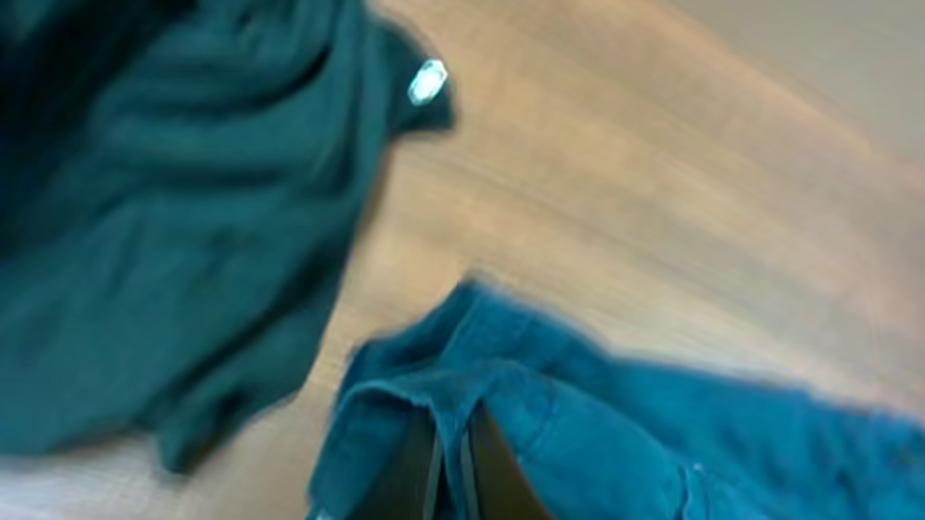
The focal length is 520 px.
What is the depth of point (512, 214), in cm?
33.3
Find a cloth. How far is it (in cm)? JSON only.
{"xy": [176, 82], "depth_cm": 21.6}
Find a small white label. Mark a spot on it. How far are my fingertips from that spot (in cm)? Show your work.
Where the fingertips would meet: pixel (453, 424), depth ~ 9.5 cm
Small white label: pixel (430, 79), depth ~ 31.6 cm
Ahead = object depth - fingertip depth = 31.6 - 9.5 = 22.1 cm
Right of the fingertips ~ -1.6 cm
Down from the fingertips ~ -13.0 cm
Distance = sqrt(ahead**2 + right**2 + down**2) = sqrt(22.1**2 + (-1.6)**2 + (-13.0)**2) = 25.7 cm
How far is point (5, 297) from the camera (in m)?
0.208
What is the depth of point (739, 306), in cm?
37.4
